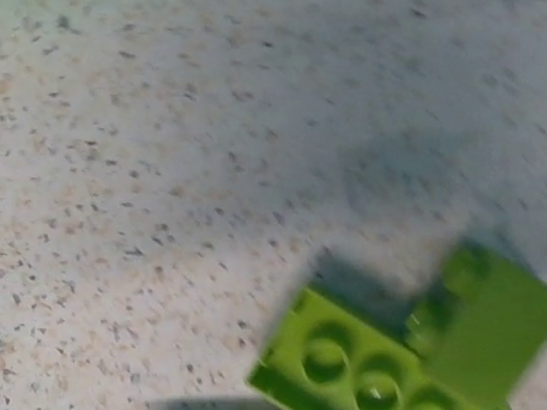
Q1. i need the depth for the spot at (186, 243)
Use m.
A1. 0.161

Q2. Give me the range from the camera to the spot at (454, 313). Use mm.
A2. 118

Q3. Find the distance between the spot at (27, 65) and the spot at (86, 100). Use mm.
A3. 21

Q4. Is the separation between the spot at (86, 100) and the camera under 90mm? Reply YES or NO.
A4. NO

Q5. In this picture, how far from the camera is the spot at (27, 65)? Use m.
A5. 0.169

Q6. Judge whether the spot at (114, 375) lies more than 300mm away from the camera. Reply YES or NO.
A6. NO

